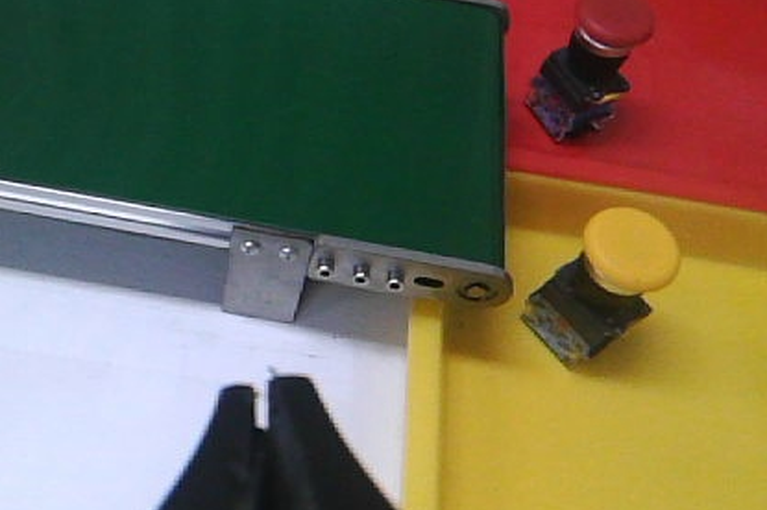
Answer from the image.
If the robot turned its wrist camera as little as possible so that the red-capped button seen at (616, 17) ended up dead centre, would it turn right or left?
right
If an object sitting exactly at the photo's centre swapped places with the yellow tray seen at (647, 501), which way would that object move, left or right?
right
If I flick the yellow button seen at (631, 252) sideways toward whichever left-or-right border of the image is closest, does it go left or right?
right
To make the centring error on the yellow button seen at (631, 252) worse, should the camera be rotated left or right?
left
